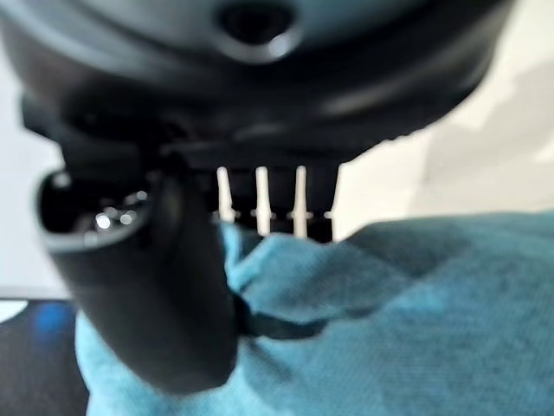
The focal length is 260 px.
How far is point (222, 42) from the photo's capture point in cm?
4.4

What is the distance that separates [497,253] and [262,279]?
9.0cm

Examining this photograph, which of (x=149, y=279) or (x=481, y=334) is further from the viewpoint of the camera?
(x=481, y=334)

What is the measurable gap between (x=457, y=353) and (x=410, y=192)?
0.295 m

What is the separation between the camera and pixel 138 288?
64 millimetres

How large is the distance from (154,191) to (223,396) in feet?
0.278

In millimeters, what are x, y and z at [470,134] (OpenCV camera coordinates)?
(209, -88, 280)

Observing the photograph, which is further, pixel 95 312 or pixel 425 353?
pixel 425 353

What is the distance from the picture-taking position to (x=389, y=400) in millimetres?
85

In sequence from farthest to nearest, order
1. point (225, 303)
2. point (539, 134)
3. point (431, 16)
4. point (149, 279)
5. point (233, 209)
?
point (539, 134) > point (233, 209) > point (225, 303) > point (149, 279) > point (431, 16)

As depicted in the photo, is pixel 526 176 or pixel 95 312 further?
pixel 526 176

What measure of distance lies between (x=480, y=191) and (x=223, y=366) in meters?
0.300

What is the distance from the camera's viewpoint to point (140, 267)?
6.2 cm

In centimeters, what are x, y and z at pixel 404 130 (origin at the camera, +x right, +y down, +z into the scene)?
(3.1, -2.1, 6.2)

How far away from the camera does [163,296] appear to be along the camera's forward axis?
6.8 centimetres

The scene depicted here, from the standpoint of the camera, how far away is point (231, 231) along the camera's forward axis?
0.123m

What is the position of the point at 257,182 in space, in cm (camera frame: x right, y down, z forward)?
(-0.9, -1.6, 12.4)

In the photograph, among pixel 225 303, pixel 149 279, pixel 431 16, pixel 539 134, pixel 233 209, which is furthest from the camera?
pixel 539 134

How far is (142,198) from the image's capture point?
0.064 metres

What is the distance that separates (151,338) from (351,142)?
0.075 meters

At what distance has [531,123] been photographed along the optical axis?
231 millimetres

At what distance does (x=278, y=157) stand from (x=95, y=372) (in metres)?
0.120

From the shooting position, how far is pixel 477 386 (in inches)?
3.18
